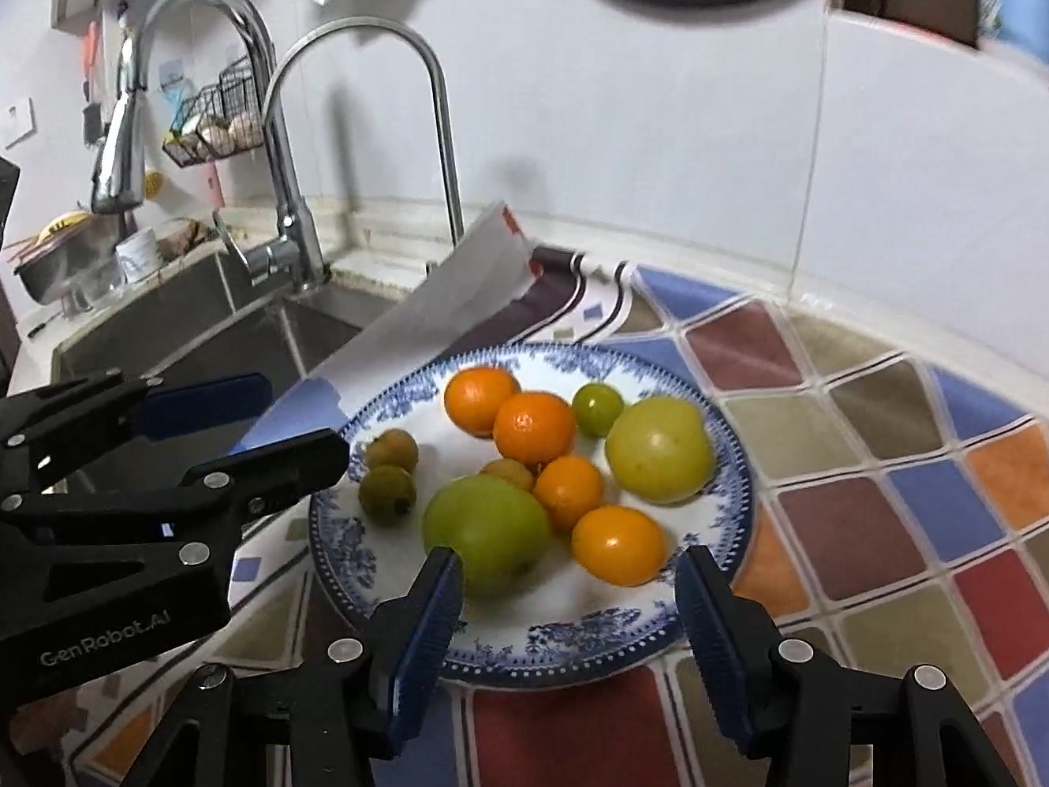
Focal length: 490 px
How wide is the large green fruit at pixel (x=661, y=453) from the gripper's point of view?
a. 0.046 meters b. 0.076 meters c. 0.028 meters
a

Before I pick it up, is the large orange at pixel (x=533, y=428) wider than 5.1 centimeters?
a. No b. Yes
a

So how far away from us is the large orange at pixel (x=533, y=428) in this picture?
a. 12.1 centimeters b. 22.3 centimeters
b

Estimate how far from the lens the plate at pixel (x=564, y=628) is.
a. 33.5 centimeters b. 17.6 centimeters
b

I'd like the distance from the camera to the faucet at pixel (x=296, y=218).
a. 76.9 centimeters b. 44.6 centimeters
b

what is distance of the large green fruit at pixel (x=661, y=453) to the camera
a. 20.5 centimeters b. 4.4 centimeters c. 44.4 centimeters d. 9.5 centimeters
a

